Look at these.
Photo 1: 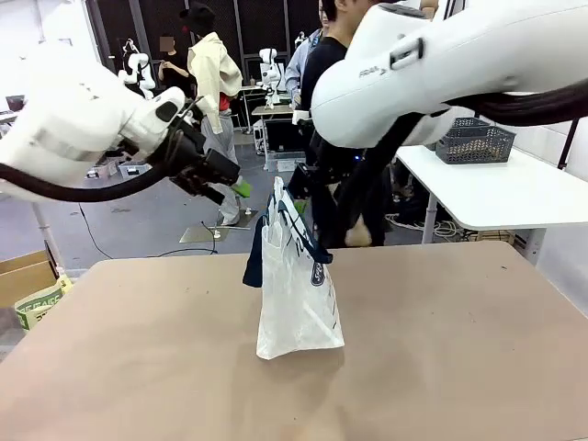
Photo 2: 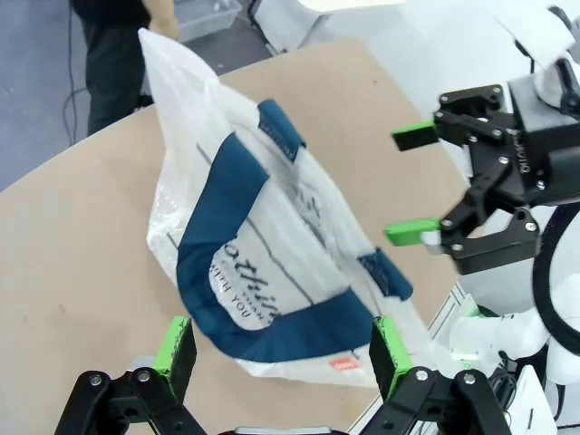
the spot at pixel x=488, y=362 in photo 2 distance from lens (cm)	63
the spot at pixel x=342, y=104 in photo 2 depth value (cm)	62
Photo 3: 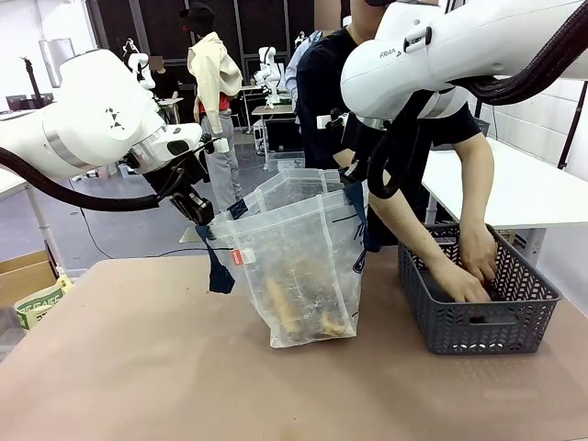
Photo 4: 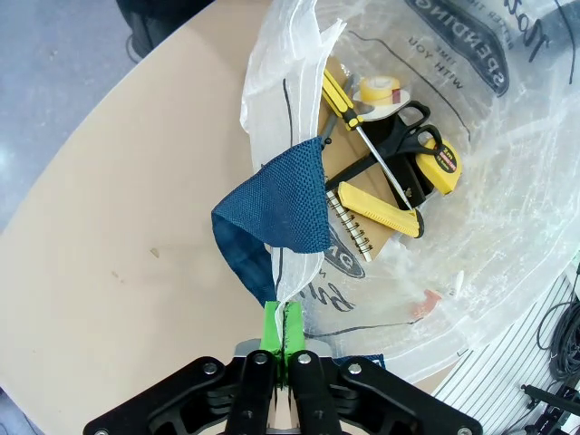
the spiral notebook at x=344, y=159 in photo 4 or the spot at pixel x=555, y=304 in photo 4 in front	spiral notebook at x=344, y=159 in photo 4
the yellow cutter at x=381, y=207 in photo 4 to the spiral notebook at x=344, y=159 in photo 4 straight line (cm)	6
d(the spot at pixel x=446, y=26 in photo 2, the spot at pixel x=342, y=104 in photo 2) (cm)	74
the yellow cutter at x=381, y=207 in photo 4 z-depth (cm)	30
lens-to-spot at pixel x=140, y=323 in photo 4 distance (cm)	35
